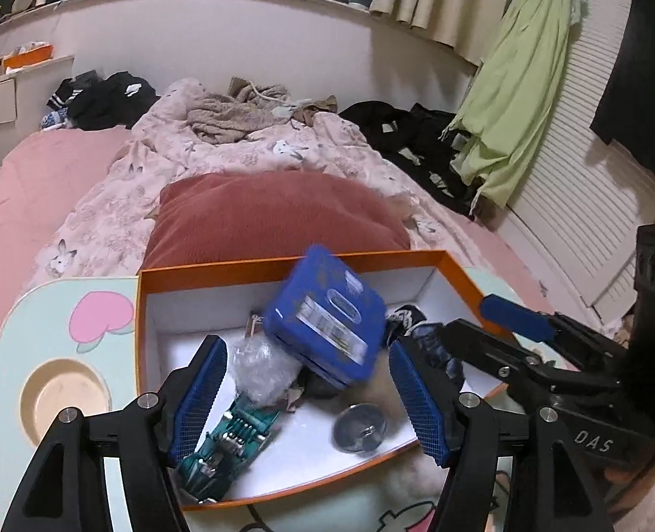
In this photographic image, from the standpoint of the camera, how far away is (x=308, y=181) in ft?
1.18

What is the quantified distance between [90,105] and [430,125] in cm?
134.6

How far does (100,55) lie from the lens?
70.9cm

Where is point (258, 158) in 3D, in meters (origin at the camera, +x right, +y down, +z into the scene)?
(-0.116, -0.184, 0.471)

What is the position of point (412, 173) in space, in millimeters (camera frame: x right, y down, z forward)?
(327, -349, 1054)

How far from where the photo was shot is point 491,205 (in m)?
1.04

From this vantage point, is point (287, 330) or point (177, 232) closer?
point (287, 330)

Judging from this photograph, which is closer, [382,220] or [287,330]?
[287,330]

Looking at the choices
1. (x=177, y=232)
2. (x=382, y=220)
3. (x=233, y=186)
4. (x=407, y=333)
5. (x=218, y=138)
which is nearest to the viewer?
(x=407, y=333)

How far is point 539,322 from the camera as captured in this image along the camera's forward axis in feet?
0.52

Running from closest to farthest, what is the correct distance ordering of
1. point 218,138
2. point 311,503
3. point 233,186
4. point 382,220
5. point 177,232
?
1. point 311,503
2. point 177,232
3. point 233,186
4. point 382,220
5. point 218,138

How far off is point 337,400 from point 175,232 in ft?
0.70

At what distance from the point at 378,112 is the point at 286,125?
0.43m

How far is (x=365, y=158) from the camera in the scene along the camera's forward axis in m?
0.82

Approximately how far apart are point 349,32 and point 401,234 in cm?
105.4

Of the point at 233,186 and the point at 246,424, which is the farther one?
the point at 233,186

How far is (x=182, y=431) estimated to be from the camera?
0.06 meters

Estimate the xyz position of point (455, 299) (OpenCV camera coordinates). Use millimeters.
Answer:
(113, 29, 242)

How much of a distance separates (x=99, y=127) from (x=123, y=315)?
1.02m

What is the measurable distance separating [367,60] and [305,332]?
1.28m

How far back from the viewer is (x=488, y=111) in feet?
2.67

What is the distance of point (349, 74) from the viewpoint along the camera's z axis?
1.06 m

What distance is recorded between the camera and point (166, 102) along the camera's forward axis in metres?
0.78
